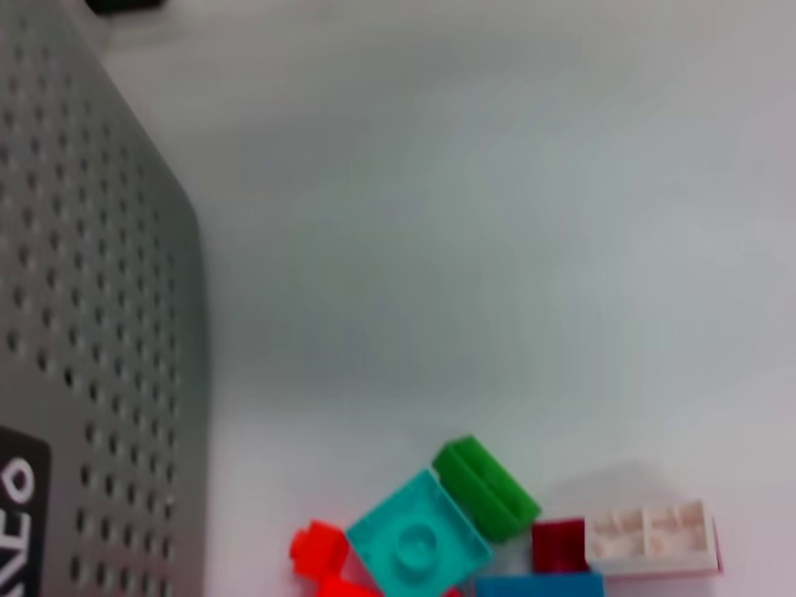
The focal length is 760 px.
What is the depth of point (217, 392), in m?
0.259
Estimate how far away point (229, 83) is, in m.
0.324
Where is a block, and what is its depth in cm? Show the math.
Position in the image: (474, 478)
Edges: (444, 447), (520, 530)
Span in pixels = √((520 − 444)² + (530 − 447)²) = 113 px
Actual span ≈ 3.2 cm
Distance from the camera = focal length × actual span / span in pixels = 760 × 3.2 / 113 = 21.5 cm
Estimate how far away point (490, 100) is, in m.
0.294
